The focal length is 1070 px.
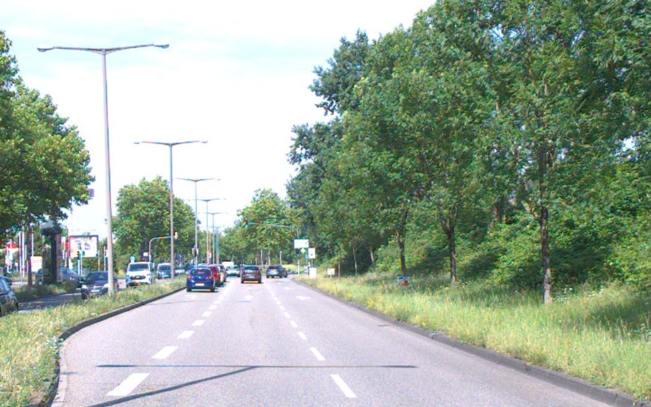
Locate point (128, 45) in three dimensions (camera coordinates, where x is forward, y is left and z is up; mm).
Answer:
(42751, 7896, 5996)

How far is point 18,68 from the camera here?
1717 inches

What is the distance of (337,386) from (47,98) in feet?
192

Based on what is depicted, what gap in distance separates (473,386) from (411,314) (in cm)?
1639

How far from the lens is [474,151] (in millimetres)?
33099

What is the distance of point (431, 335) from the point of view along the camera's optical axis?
25.8 m

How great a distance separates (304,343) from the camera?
76.9ft

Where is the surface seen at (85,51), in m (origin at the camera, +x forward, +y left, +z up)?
(42.90, 9.66, 5.83)

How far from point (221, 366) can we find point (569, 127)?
22.6 ft

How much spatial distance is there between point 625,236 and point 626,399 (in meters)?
25.3

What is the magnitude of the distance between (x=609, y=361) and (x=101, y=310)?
2265cm

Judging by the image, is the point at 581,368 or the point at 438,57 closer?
the point at 581,368

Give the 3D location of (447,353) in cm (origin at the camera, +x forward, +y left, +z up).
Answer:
(2098, -240, -281)

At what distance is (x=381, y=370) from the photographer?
17065 mm

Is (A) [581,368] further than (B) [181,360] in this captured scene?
No

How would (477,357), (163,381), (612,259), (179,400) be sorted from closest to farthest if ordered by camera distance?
(179,400), (163,381), (477,357), (612,259)

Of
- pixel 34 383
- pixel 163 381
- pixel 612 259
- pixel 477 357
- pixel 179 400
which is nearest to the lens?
pixel 34 383

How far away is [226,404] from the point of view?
40.3 ft

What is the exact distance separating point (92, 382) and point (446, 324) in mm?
12010

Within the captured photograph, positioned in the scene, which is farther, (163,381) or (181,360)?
(181,360)

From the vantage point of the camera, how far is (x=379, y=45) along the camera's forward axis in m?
46.3

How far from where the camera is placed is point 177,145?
76.8 meters

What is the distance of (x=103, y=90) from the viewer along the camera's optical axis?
42.7 m
